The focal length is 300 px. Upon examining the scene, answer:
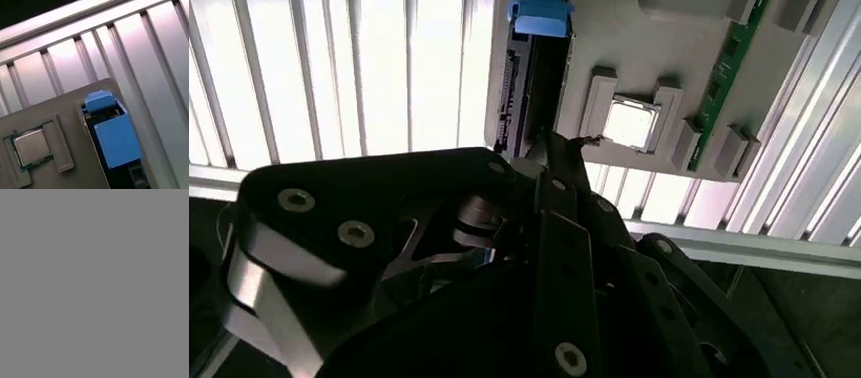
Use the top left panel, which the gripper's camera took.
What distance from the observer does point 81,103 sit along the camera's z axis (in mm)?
306

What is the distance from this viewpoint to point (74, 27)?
32.7 cm

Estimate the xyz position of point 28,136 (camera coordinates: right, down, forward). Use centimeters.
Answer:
(-6.8, 4.3, 30.6)

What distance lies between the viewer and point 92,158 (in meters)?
0.31

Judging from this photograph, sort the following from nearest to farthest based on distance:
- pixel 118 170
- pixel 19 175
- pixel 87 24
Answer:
pixel 118 170 → pixel 19 175 → pixel 87 24

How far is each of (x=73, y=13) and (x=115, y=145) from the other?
20.3 centimetres

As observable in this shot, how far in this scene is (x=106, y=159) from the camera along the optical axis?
0.17m

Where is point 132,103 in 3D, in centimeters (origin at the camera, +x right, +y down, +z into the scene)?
(4.2, 1.0, 32.3)

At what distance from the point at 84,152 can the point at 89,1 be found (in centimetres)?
16.6

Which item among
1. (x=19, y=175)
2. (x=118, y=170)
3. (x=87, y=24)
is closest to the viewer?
(x=118, y=170)

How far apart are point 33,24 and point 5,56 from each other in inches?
1.81

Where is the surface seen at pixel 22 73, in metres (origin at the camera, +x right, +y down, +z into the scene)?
(-0.079, -0.023, 0.326)

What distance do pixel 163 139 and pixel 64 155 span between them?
0.11m

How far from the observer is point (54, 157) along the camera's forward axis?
307mm

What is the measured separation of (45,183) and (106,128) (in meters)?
0.18

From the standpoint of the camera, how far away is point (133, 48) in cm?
32.5

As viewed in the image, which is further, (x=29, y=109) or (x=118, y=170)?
(x=29, y=109)

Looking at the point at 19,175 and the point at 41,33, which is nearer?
the point at 19,175

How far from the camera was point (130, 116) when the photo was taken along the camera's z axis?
1.034 ft

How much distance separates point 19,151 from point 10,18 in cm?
94.4

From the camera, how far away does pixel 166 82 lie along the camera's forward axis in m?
0.32

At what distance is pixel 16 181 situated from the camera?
30.4cm
